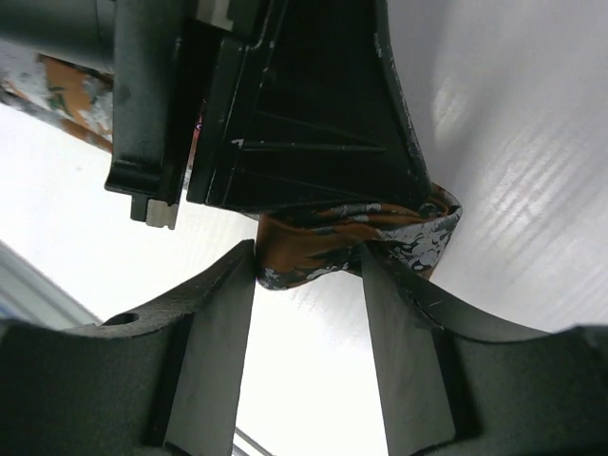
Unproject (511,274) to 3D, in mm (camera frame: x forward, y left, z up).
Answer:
(147, -81, -17)

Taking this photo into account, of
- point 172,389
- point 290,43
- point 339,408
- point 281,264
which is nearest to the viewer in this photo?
point 172,389

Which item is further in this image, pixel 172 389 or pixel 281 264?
pixel 281 264

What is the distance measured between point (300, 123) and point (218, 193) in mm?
32

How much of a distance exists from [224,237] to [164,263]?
0.148ft

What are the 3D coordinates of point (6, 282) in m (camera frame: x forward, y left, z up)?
(0.271, 0.223, -0.038)

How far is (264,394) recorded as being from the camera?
210 millimetres

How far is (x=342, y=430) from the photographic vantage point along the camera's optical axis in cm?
19.8

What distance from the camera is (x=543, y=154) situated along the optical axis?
133 millimetres

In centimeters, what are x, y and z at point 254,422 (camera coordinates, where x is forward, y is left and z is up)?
(21.9, 3.2, -11.4)

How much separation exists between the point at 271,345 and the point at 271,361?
0.010 metres

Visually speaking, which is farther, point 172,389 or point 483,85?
point 483,85

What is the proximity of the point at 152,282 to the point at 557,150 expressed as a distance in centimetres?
20.9

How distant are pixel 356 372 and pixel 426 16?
6.23 inches

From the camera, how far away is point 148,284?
219 mm

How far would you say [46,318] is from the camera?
0.869 ft

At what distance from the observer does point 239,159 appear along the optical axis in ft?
0.359

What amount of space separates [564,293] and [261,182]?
123 mm

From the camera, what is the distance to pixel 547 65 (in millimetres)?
125

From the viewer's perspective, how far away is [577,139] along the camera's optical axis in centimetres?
12.8

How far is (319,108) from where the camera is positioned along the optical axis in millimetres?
105

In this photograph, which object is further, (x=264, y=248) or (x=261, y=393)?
(x=261, y=393)

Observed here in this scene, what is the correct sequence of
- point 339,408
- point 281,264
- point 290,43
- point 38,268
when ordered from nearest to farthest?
point 290,43
point 281,264
point 339,408
point 38,268
